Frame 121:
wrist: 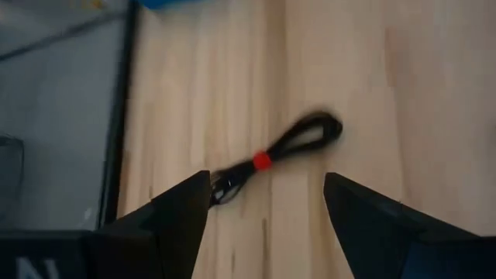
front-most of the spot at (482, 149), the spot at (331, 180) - the spot at (331, 180)
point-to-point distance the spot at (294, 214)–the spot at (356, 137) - 10.5 centimeters
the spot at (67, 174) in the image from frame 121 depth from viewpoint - 43.5 centimeters
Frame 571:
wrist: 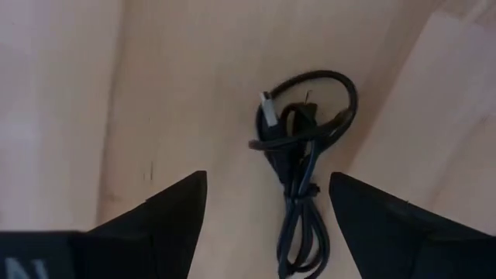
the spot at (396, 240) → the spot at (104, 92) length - 14.8 centimeters
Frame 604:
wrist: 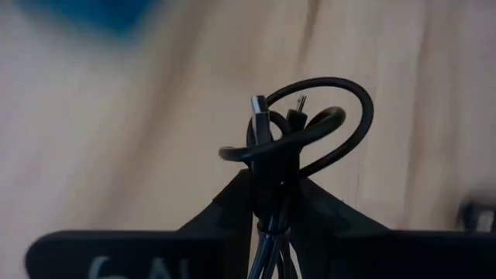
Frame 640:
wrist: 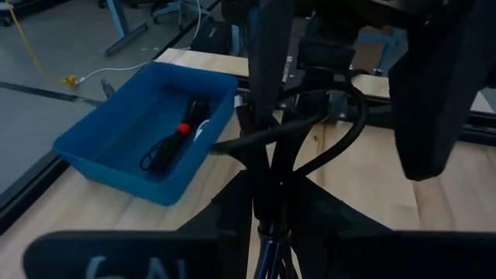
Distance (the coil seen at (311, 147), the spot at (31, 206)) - 43.5 centimeters
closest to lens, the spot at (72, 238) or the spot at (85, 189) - the spot at (72, 238)
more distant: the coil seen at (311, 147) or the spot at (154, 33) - the spot at (154, 33)
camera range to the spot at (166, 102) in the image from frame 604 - 27.0 centimeters
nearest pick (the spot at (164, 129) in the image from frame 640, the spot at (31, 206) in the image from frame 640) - the spot at (31, 206) in the image from frame 640
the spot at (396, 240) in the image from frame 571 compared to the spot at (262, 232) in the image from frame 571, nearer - the spot at (396, 240) in the image from frame 571
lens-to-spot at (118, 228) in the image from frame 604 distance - 22.1 centimeters
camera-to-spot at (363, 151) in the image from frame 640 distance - 44.3 centimeters
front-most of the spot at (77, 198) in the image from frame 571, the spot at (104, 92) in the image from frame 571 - the spot at (104, 92) in the image from frame 571
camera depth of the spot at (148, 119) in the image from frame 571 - 14.1 centimeters
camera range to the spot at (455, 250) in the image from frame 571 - 5.1 centimeters
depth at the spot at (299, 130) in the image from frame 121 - 28.3 centimeters
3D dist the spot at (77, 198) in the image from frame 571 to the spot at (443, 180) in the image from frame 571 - 22.4 centimeters
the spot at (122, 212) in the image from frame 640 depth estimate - 34.8 centimeters
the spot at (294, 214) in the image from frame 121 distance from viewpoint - 27.4 centimeters
